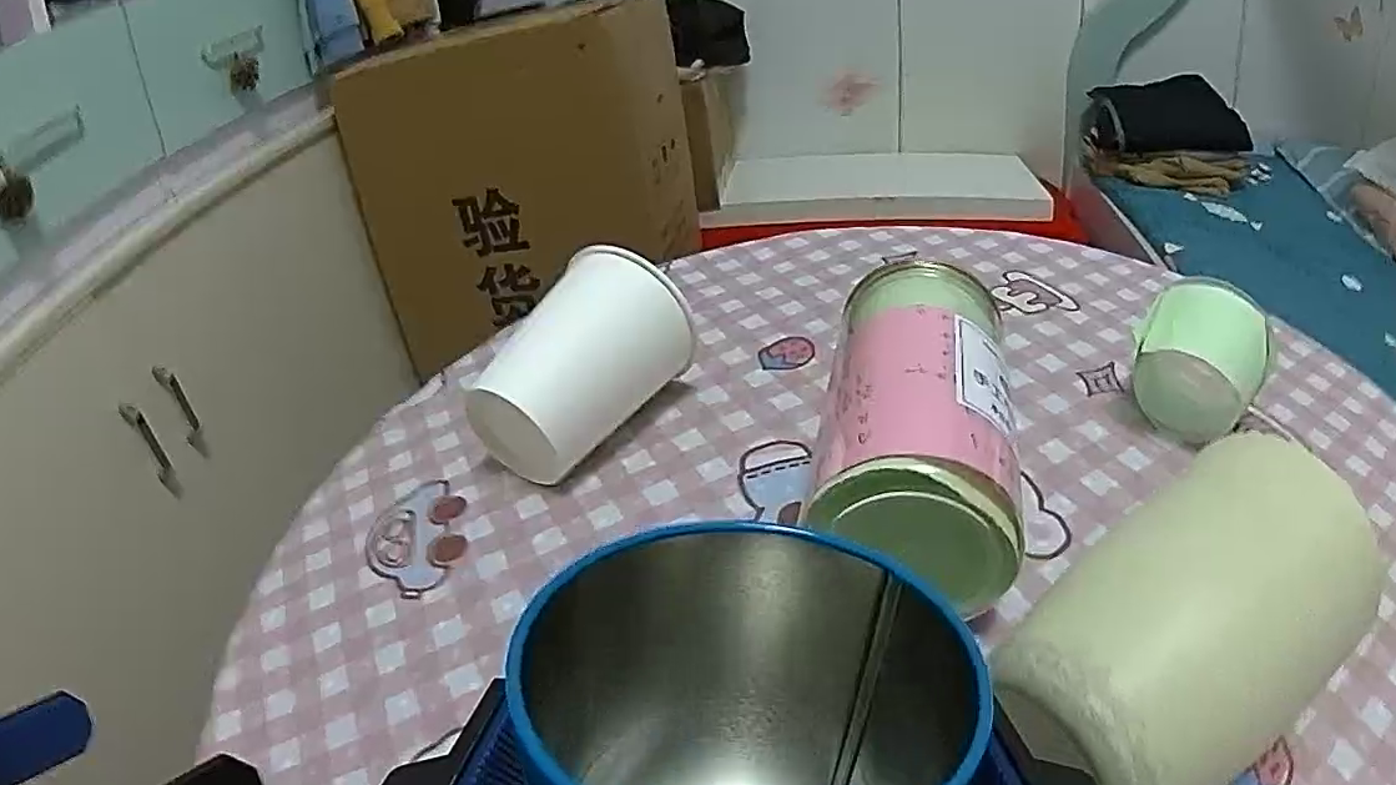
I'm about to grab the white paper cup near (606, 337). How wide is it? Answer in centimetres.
6.0
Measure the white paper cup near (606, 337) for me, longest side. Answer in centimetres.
10.4
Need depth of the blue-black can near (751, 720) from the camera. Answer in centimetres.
13.9
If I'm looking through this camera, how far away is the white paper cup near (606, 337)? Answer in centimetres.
30.2
